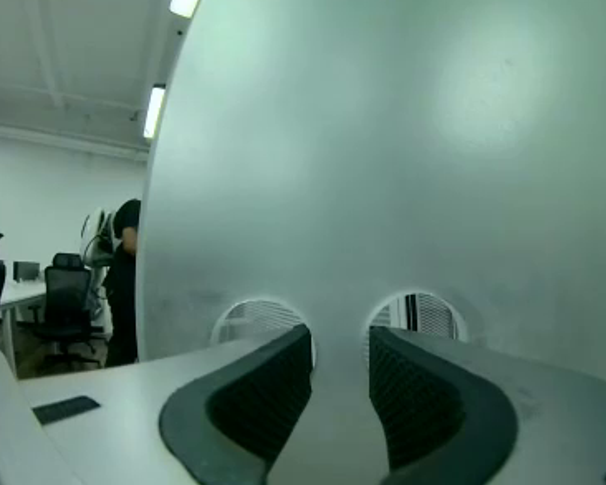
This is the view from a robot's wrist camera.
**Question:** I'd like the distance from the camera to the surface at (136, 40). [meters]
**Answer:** It's roughly 2.194 m from the lens.

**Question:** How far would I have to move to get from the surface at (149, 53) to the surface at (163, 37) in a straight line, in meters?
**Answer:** Estimated: 0.349 m.

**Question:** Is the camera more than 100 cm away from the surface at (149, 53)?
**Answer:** Yep.

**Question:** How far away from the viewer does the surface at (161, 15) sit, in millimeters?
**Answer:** I'd estimate 1925 mm.

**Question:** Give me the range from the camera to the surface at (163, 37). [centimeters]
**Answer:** I'd estimate 221.7 cm.

